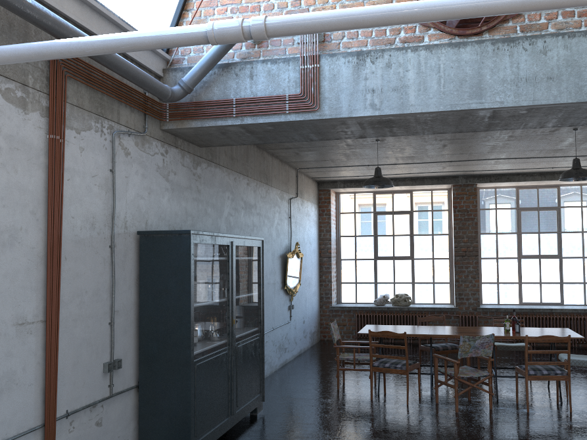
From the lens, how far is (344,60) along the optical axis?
5899 millimetres

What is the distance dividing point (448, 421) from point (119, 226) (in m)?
4.52

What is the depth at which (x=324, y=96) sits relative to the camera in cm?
593

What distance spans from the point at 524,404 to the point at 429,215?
722cm

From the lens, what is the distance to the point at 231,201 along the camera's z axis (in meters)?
8.46

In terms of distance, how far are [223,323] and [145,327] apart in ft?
3.39

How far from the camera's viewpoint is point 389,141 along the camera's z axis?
31.1ft

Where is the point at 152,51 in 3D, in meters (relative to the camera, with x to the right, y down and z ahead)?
(-1.48, -1.77, 6.19)

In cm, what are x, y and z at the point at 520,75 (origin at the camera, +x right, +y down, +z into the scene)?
(214, -137, 547)

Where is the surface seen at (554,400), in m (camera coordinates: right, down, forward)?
(3.63, 2.51, 8.01)

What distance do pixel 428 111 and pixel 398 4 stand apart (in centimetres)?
321

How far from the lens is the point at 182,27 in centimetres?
283

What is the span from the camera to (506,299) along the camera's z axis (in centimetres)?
1394

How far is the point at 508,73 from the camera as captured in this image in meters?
5.50

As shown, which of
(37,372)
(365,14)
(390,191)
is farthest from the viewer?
(390,191)

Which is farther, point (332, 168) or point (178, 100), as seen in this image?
point (332, 168)

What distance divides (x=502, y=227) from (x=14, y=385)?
40.1 feet

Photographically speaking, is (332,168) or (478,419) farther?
(332,168)

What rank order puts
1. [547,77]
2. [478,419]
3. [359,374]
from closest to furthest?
[547,77] < [478,419] < [359,374]

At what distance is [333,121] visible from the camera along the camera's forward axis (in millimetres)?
6029

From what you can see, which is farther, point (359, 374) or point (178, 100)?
point (359, 374)

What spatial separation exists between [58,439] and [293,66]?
159 inches

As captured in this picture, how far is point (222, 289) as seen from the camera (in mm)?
6484
